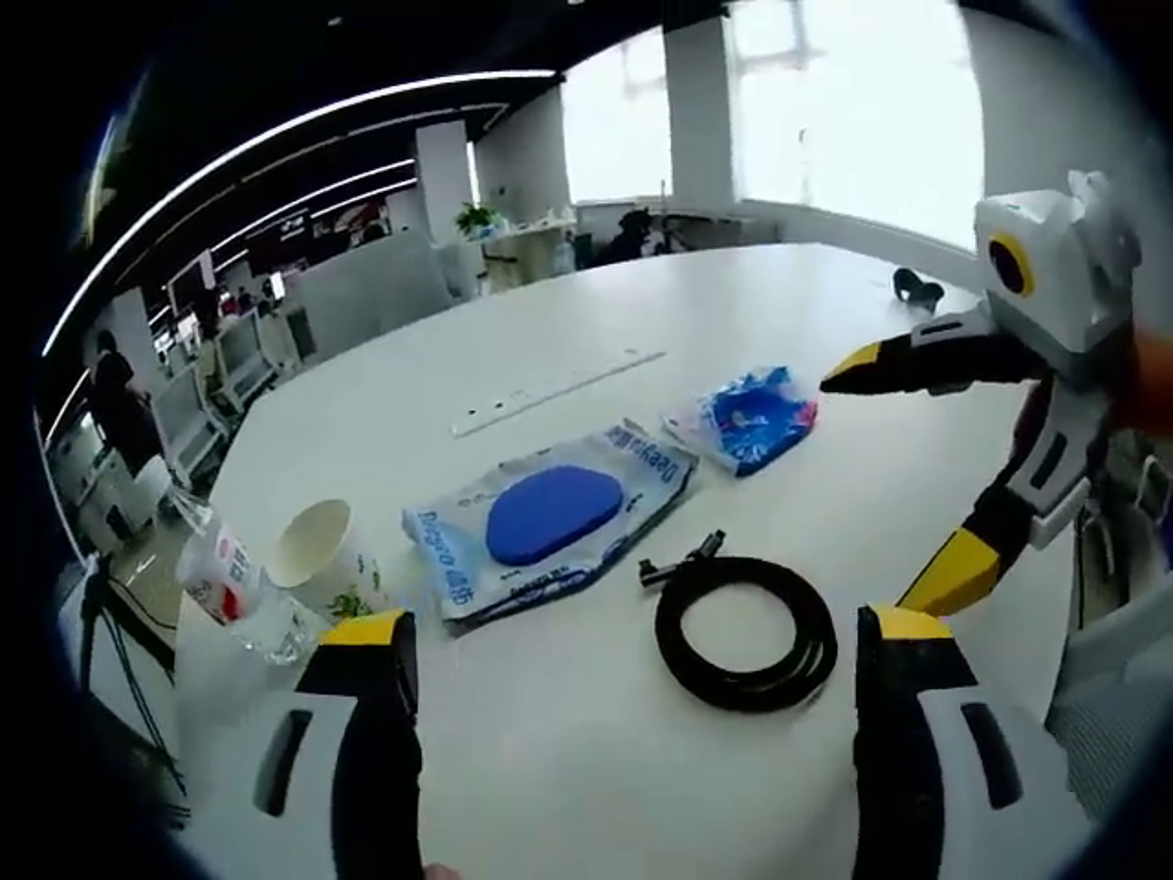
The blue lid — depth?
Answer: 27.8 centimetres
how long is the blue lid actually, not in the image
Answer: 11.1 centimetres
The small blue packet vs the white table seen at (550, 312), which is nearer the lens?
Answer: the small blue packet
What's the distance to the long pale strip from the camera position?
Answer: 45.0 centimetres
